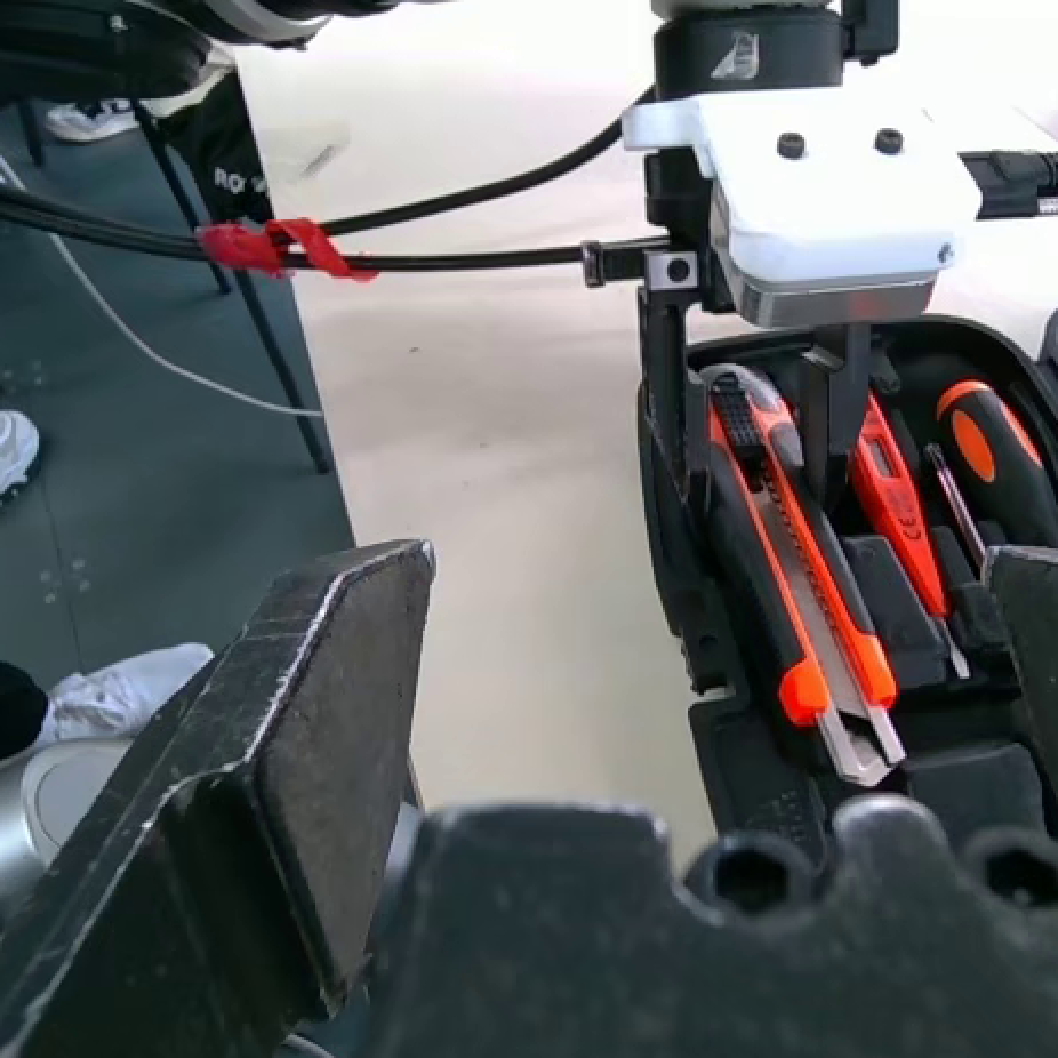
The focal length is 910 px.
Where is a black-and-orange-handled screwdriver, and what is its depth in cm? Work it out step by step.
Position in the image: (995, 455)
Edge pixels: (963, 485), (1040, 455)
Size in the image = √((1040 − 963)² + (485 − 455)²) = 83 px
Physical size ≈ 2.4 cm
Depth = focal length × physical size ÷ size in the image = 910 × 2.4 ÷ 83 = 26.3 cm
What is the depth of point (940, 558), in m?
0.264
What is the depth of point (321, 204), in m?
0.402
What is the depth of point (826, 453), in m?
0.258
